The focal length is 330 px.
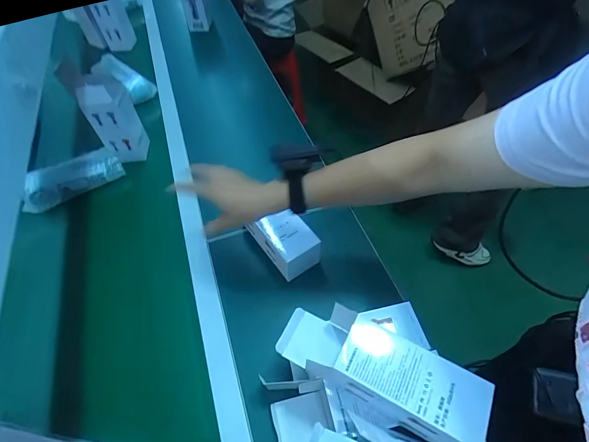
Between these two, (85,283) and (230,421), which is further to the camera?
(85,283)

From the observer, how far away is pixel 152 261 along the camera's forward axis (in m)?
0.78

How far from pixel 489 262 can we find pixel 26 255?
1527mm

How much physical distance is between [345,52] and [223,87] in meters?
0.86

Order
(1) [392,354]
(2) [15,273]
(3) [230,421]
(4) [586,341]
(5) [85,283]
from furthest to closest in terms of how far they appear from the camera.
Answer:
(5) [85,283] → (2) [15,273] → (3) [230,421] → (1) [392,354] → (4) [586,341]

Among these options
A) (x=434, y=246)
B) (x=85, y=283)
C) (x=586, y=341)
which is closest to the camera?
(x=586, y=341)

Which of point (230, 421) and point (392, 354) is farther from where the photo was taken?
point (230, 421)

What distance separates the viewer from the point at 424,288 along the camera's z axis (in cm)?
138.0

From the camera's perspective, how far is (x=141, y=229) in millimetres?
771

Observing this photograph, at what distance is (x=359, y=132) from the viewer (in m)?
1.48

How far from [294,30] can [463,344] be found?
4.996 ft

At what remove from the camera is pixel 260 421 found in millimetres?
462

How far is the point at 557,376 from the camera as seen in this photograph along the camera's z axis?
0.38 m

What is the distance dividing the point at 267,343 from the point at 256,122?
3.084 ft

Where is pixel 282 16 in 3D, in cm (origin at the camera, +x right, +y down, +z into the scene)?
(-4.8, -81.1, 129.3)

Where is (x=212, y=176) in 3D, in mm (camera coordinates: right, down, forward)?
(-123, -67, 489)

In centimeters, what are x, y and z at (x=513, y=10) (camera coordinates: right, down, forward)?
(52.6, -50.5, 78.0)

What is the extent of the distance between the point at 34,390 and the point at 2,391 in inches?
1.44

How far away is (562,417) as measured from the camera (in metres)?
0.35

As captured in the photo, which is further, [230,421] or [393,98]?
[393,98]

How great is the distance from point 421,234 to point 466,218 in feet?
0.58

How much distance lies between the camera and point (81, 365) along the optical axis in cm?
55.6

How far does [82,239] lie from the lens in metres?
0.68
